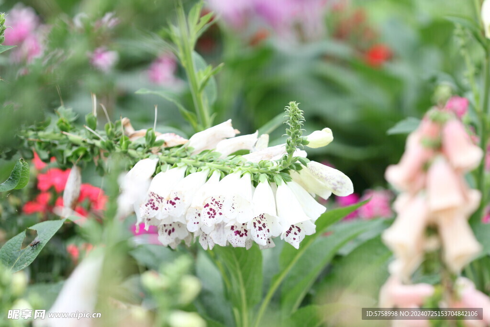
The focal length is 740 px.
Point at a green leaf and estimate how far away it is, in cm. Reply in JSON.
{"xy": [313, 262], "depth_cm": 68.7}
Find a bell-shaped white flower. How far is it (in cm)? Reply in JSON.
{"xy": [264, 215], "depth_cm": 56.5}
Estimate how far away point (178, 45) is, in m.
0.69
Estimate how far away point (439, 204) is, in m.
0.43
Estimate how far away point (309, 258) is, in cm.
69.2
